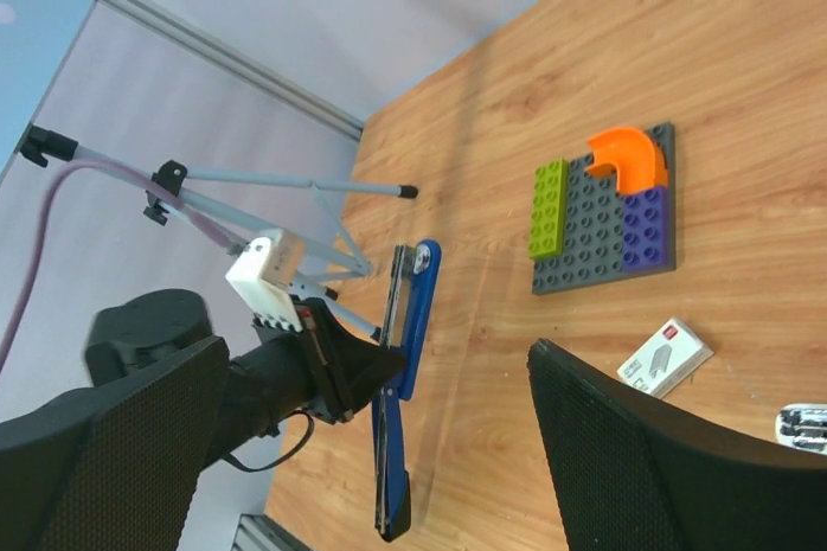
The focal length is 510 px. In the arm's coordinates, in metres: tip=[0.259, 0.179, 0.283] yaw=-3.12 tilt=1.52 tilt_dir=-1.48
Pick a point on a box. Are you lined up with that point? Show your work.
Box: pixel (672, 352)
Going straight down, the gripper lands at: (773, 488)
Gap right in the picture ~ -0.020 m
Gap up in the picture ~ 0.087 m
Picture right, in the arm's axes = (cos(yaw), sin(yaw)) = (cos(-3.12), sin(-3.12)) = (-1.000, -0.022)
Picture up, in the arm's axes = (-sin(yaw), cos(yaw)) = (0.022, -1.000)
Move = gap right * picture right + gap up * picture up = -0.020 * (-1.000, -0.022) + 0.087 * (0.022, -1.000) = (0.022, -0.087) m
Target = tip + move = (0.259, 0.179) + (0.022, -0.087) = (0.281, 0.092) m
Distance to move = sqrt(0.022**2 + (-0.087)**2) = 0.090 m
Lined up (within 0.02 m)? 0.090 >= 0.02, so no
